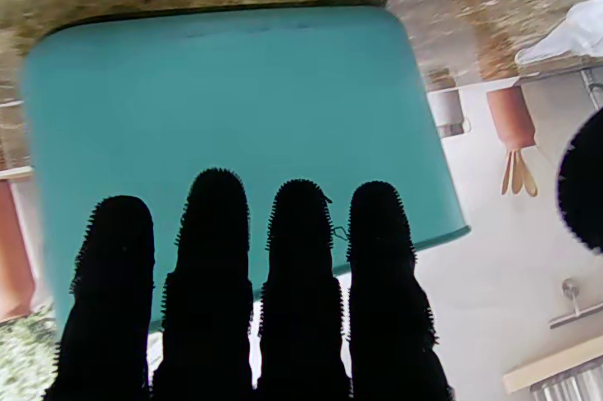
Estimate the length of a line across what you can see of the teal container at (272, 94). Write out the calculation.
Actual size ≈ 21.6 cm
Opposite edges: (37, 182), (430, 113)
Size in pixels = sqrt((430 - 37)^2 + (182 - 113)^2) = 399 px
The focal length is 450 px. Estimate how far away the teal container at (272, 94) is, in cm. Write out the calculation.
Depth = focal length * actual size / size in pixels = 450 * 21.6 / 399 = 24.4 cm
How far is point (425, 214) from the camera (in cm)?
25.4
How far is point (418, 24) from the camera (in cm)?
32.5
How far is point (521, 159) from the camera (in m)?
0.716
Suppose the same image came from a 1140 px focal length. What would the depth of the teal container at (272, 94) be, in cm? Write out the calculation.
Depth = focal length * actual size / size in pixels = 1140 * 21.6 / 399 = 61.7 cm
